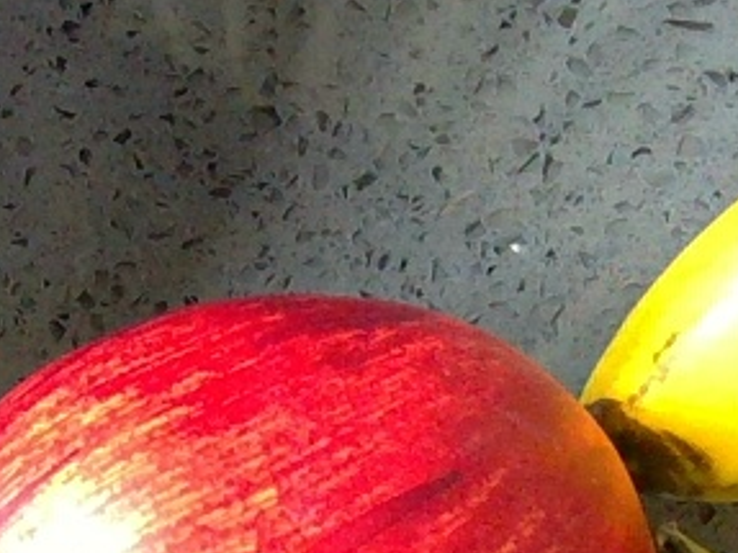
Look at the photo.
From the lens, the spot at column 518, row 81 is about 0.150 meters away.
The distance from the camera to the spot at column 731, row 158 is 0.151 meters.
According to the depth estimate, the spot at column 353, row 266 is 0.145 meters from the camera.
